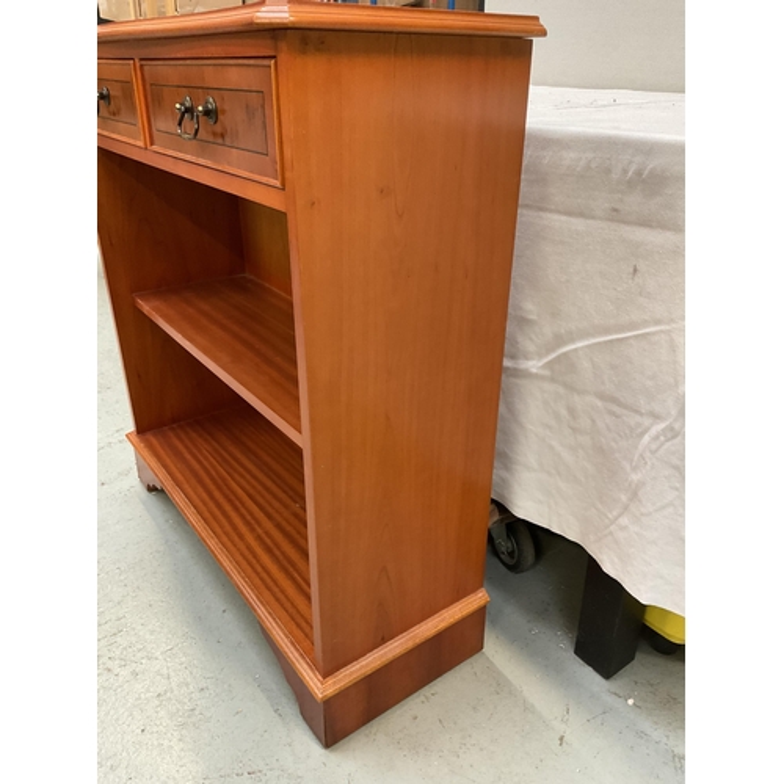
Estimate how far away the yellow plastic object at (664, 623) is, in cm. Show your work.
Edge pixels: (643, 616), (685, 631)
Actual size ≈ 6.7 cm
Size in pixels = sqrt((685 - 643)^2 + (631 - 616)^2) = 45 px
Focal length ≈ 650 px
Distance = focal length * actual size / size in pixels = 650 * 6.7 / 45 = 96.8 cm
